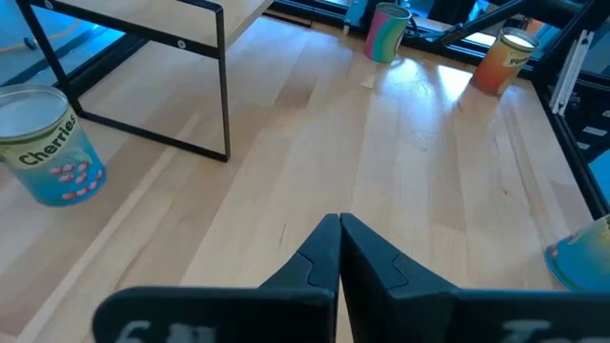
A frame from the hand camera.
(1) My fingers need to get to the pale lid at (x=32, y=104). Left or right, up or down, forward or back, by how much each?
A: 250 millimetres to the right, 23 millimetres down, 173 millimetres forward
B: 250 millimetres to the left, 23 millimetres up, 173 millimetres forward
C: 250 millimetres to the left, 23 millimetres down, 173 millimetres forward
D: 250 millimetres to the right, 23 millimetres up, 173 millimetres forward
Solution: B
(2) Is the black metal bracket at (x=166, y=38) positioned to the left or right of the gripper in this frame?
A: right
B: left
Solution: B
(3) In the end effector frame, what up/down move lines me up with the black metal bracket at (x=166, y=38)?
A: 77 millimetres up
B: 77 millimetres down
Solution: A
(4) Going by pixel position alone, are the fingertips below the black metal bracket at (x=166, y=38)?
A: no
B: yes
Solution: B
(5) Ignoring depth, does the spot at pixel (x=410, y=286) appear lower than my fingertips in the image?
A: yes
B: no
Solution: A
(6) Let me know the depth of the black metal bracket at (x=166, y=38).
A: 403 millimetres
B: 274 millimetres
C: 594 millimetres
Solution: B
